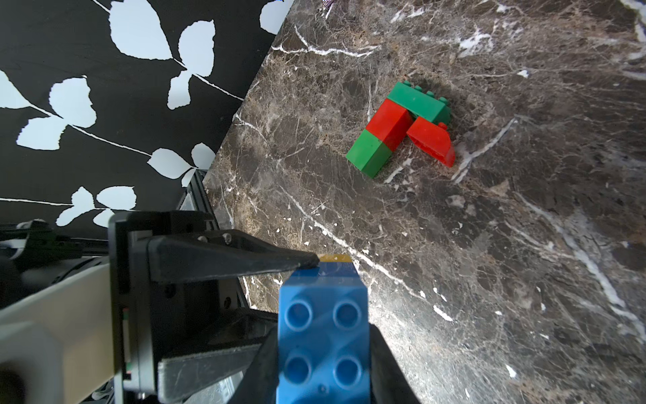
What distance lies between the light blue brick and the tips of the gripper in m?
0.018 meters

